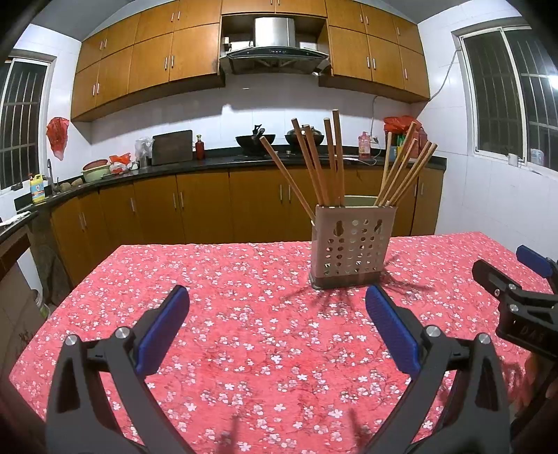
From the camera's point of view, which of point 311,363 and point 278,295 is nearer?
point 311,363

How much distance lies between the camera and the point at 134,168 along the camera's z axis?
1.682 meters

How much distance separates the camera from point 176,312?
91 mm

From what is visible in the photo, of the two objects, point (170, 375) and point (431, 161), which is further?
point (431, 161)

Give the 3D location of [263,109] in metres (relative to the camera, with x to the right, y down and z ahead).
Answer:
(-0.139, -1.084, 1.760)

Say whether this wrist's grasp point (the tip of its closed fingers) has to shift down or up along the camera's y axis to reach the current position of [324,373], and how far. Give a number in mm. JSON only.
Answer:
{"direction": "down", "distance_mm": 128}

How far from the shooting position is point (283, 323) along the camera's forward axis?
27.6 cm

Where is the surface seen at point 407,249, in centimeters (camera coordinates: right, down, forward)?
(32.1, 5.4, 46.4)

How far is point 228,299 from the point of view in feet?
1.066

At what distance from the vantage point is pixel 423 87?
4.676 feet

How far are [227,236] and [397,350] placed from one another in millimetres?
1539

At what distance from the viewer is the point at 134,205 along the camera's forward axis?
1.369 m

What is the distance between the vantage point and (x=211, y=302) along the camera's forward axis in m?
0.314

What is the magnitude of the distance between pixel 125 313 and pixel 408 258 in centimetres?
57.3

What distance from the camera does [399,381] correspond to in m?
0.166

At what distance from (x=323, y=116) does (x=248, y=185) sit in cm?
108.2

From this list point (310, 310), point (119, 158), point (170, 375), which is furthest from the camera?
point (119, 158)

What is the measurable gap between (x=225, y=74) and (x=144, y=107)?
877 mm

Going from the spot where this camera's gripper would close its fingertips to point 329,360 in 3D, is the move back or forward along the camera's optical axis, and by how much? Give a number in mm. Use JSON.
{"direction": "forward", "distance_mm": 82}

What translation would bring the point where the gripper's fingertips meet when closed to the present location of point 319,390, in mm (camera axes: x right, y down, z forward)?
(44, 136, 45)

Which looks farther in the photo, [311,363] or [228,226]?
[228,226]

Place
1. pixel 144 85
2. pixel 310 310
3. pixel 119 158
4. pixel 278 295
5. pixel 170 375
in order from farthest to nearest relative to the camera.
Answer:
pixel 119 158 → pixel 144 85 → pixel 278 295 → pixel 310 310 → pixel 170 375

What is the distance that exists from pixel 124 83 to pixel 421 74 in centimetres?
280.1

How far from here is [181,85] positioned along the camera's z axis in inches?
55.18

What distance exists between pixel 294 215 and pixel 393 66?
1.715 metres

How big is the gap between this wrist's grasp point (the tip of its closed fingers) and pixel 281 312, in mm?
190

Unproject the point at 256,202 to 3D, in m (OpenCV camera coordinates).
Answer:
(-0.154, -0.177, 1.480)
